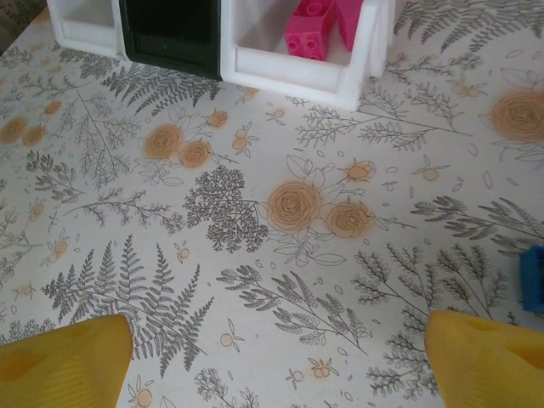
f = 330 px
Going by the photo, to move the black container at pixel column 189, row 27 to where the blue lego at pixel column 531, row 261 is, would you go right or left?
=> Right
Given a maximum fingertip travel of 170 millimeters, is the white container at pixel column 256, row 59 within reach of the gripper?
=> No
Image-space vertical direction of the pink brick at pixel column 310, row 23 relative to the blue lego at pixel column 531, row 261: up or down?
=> Up
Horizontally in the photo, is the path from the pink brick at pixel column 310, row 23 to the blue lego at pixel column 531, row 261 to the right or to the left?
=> Right
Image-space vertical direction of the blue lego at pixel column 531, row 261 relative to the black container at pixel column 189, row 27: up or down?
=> Down
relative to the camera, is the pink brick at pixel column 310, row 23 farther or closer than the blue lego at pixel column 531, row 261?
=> Farther
